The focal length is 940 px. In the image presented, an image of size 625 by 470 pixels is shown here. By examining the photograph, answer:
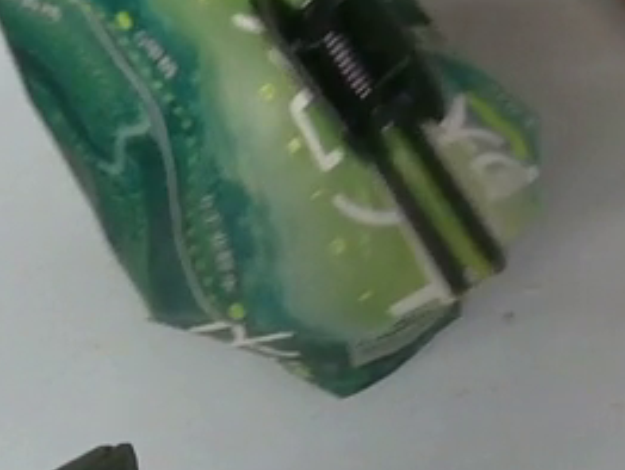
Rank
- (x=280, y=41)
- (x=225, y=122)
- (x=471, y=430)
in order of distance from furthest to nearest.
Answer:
(x=471, y=430) > (x=225, y=122) > (x=280, y=41)

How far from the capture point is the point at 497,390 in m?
0.366

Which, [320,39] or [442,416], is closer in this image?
[320,39]

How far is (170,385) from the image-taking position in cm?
37.3

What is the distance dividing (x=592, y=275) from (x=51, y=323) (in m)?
0.221

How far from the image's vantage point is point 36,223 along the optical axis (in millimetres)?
391

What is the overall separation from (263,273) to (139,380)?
156mm

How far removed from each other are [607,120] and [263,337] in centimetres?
20.6

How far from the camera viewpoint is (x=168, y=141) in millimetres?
259

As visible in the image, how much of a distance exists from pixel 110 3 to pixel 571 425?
0.233m

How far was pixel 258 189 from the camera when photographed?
9.02 inches

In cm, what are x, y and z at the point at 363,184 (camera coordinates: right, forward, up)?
(1.1, 19.9, 1.1)

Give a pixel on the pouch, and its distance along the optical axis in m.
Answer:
(206, 139), 0.241 m

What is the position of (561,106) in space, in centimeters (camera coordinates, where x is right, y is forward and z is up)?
(10.5, 39.0, 5.4)

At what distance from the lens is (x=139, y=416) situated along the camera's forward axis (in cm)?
37.1

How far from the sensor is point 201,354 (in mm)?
375

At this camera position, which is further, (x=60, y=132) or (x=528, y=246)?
(x=528, y=246)

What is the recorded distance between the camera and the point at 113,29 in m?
0.257
